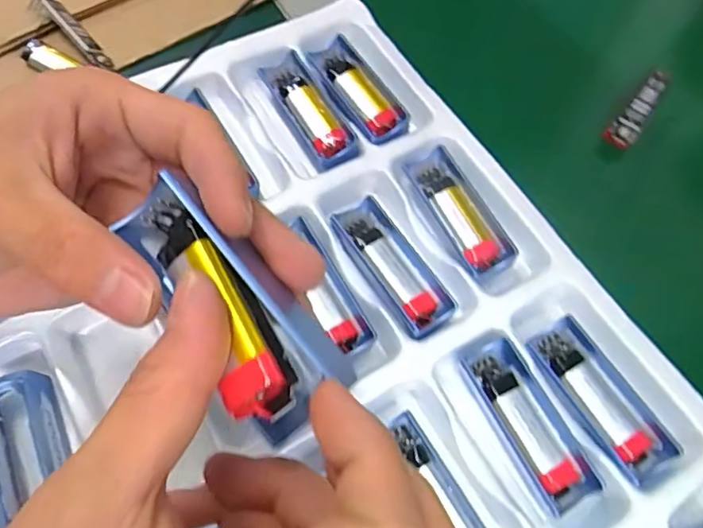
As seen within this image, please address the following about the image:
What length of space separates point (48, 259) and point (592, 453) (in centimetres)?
24.0

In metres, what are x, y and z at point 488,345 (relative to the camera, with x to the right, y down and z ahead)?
(0.067, 0.040, 0.275)

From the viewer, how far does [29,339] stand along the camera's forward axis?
0.898 feet

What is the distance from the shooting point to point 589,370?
0.912ft

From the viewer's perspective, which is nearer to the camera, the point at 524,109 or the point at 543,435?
the point at 543,435

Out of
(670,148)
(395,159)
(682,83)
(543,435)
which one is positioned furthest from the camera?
(670,148)

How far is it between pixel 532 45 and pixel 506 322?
54.5cm

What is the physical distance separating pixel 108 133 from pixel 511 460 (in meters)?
0.22

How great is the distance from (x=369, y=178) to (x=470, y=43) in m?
0.49

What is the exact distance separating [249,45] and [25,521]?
30.5cm

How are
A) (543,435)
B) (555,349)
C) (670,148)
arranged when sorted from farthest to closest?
(670,148)
(555,349)
(543,435)

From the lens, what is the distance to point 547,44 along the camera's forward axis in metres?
0.71

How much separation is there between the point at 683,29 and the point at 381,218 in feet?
1.80

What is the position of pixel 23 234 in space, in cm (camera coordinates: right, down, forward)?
(-8.7, -0.8, 14.9)

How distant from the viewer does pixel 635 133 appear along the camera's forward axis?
36.1cm

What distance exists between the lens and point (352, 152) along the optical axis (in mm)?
328

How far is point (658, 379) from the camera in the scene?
277 mm

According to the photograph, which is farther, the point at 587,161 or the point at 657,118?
the point at 587,161

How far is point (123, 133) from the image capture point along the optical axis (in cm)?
17.6

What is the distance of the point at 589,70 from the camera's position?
719 mm

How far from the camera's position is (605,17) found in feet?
2.16

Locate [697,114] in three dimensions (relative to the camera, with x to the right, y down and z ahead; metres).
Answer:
(0.439, -0.189, 0.713)

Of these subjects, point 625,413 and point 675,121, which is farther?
point 675,121
